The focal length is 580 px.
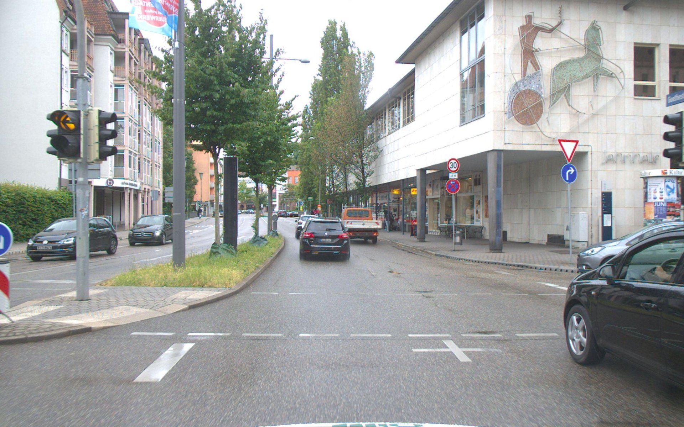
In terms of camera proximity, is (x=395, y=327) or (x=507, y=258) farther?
(x=507, y=258)

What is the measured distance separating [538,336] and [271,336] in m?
3.41

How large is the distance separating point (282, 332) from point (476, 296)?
4987mm

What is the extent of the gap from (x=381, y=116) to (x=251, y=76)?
104 ft

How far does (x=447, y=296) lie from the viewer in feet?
37.5

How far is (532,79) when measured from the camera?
22.3m

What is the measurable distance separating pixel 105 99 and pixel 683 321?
51159mm

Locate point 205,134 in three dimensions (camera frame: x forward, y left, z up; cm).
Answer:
(1677, 416, 210)

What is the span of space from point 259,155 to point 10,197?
46.8ft

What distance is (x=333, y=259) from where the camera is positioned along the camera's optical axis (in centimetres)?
2109

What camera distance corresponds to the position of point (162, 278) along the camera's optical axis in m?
12.0

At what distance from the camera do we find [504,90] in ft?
72.8

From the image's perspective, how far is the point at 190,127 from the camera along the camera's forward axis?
1650 centimetres

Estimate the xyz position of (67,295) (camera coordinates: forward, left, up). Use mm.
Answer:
(10555, 5144, -1497)

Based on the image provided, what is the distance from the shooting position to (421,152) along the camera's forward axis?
103 feet

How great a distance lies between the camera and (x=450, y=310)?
31.2ft

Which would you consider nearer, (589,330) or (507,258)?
(589,330)

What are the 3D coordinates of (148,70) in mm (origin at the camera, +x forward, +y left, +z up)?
(15516, 5382, 3581)

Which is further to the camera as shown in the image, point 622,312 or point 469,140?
point 469,140

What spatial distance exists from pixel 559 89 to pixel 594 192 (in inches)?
164

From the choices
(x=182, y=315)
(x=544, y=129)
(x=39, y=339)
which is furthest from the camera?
(x=544, y=129)

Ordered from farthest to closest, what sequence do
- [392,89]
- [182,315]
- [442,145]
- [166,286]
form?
[392,89] → [442,145] → [166,286] → [182,315]

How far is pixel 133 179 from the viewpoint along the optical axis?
5290 cm
